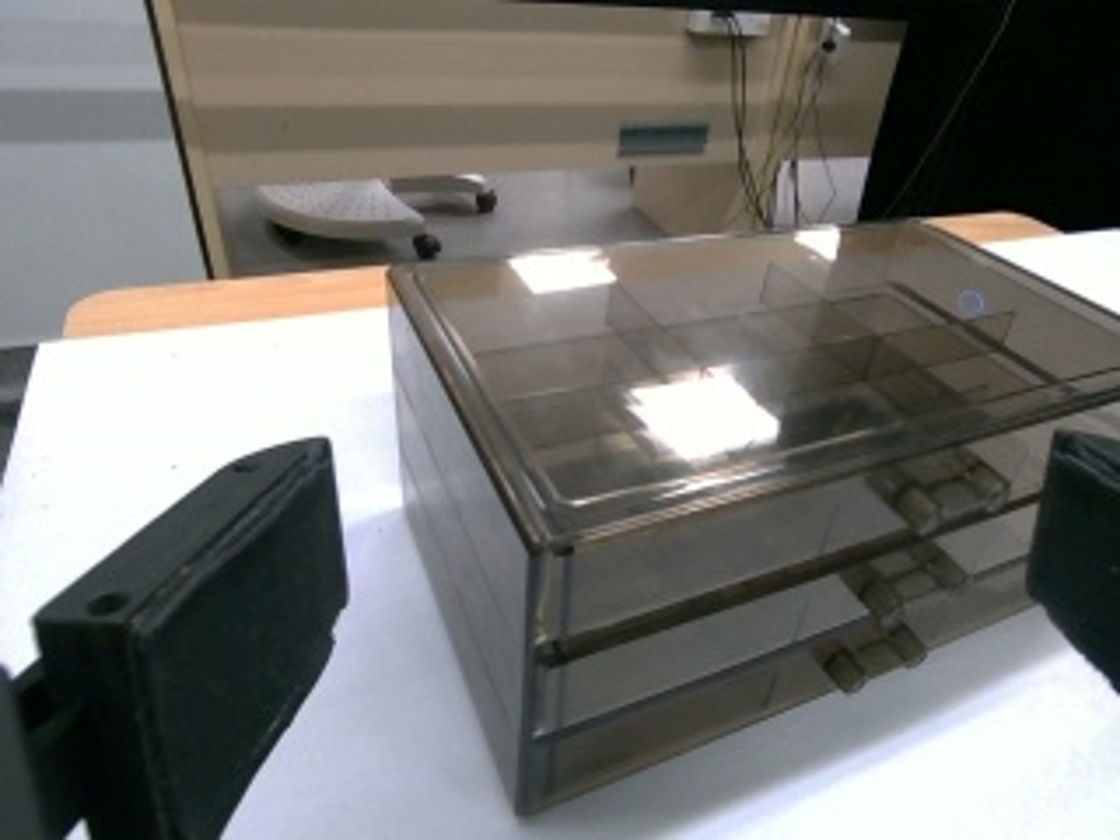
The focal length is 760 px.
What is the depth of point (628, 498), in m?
0.160
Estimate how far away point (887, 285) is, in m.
0.285
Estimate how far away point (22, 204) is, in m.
1.124
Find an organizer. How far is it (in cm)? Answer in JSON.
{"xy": [740, 509], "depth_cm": 16.9}
